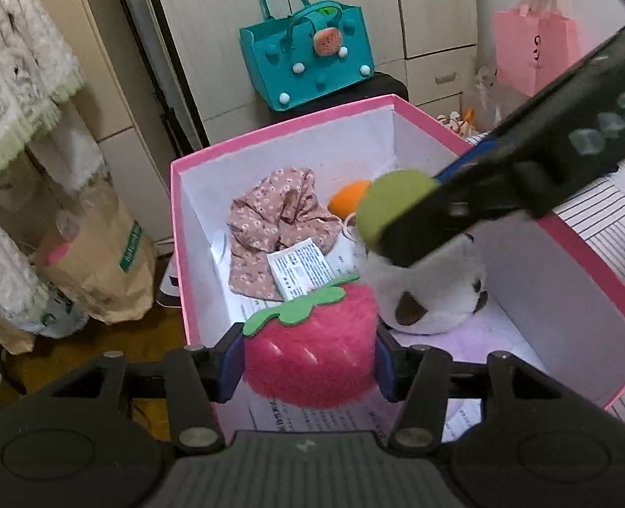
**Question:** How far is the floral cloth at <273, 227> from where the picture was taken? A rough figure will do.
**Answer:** 0.29 m

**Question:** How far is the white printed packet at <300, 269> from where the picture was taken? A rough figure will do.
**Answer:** 0.28 m

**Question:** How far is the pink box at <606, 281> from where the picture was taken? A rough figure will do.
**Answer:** 0.15 m

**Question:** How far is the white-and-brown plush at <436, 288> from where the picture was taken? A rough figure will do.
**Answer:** 0.20 m

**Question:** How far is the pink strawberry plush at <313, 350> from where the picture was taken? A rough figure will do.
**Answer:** 0.13 m

